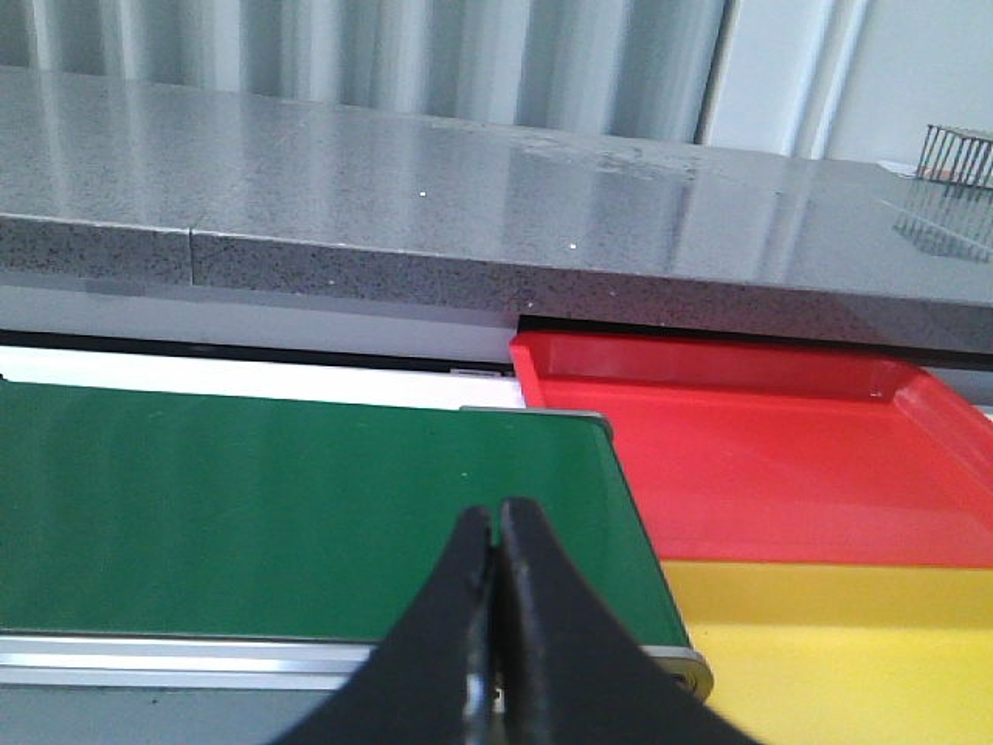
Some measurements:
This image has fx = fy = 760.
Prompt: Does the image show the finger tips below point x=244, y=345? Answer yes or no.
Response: yes

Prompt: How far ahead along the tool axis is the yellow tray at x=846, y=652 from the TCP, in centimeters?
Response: 18.9 centimeters

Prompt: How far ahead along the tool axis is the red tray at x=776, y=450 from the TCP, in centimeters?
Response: 36.4 centimeters

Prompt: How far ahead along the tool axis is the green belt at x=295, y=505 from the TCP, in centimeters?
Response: 16.4 centimeters

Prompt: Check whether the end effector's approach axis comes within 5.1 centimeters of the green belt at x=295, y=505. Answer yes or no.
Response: no

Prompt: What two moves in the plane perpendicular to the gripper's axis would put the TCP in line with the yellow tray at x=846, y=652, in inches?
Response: right by 6.3 inches and down by 7.2 inches

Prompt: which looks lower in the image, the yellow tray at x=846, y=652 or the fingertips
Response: the yellow tray at x=846, y=652

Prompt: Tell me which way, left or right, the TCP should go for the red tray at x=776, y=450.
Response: right

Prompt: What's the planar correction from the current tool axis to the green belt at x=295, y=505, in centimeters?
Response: left by 8.2 centimeters and down by 9.1 centimeters

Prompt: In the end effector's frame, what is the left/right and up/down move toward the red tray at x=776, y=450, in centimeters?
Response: right by 18.5 centimeters and down by 17.1 centimeters

